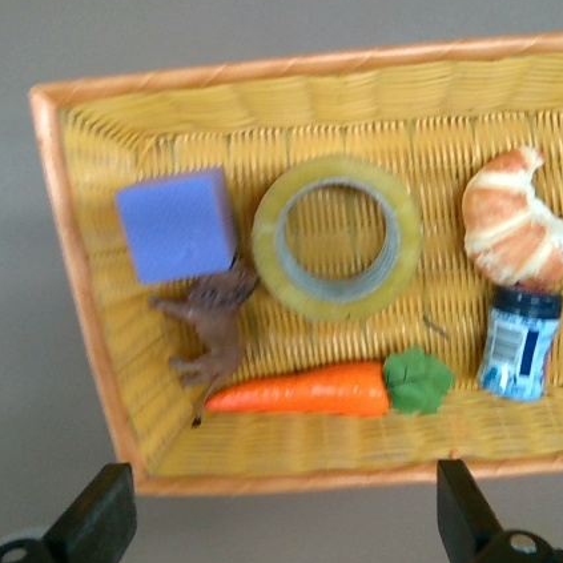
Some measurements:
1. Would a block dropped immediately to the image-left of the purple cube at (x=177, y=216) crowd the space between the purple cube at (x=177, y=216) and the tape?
no
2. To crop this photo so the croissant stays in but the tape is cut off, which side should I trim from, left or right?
left
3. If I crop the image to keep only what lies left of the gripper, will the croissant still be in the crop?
no
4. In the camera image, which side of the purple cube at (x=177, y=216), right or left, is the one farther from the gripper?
left
